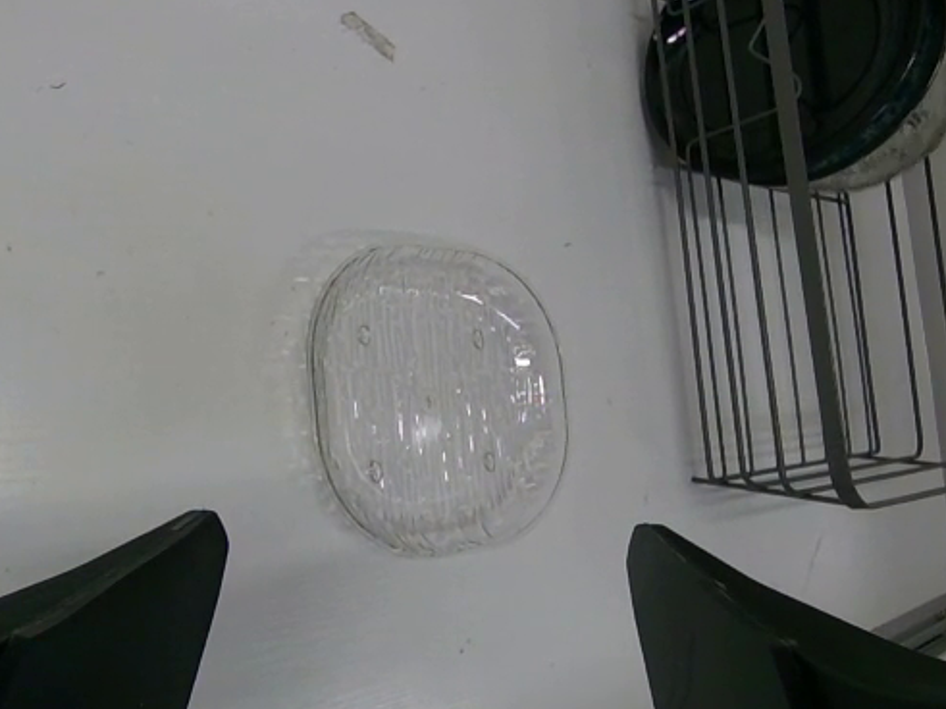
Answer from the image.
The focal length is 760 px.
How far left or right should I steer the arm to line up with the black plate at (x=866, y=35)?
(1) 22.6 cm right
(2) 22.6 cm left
1
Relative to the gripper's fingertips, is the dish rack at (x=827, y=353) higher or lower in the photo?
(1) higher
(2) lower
1
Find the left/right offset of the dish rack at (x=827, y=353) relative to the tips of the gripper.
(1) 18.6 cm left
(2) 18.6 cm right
2
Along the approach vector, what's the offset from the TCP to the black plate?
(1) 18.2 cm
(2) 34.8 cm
2
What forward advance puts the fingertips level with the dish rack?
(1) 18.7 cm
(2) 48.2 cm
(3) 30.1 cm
1
